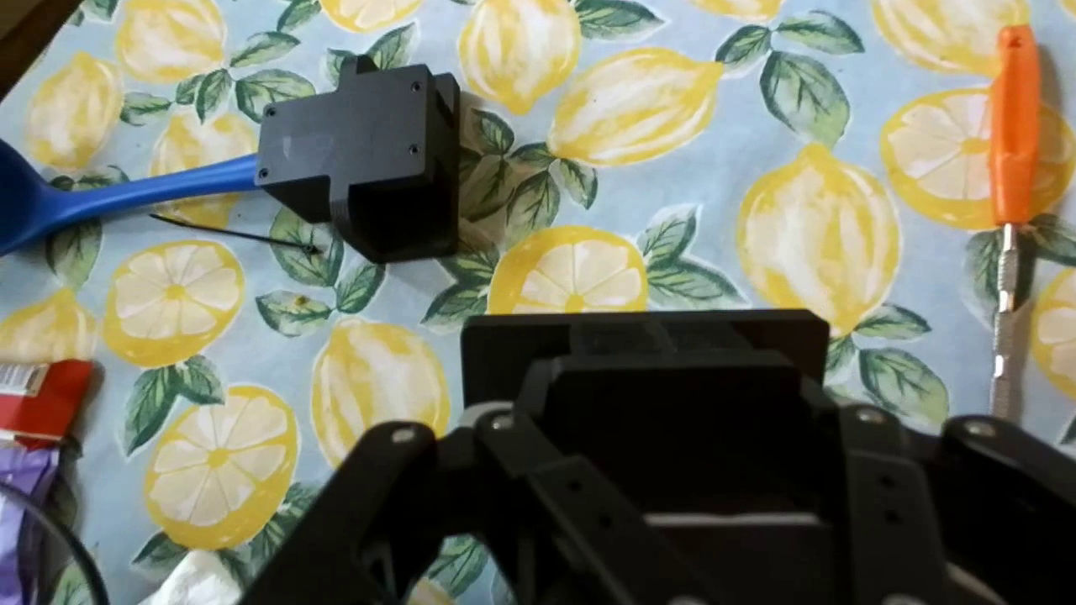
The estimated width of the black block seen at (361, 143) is 4 inches.
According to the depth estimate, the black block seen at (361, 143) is 11 inches from the camera.
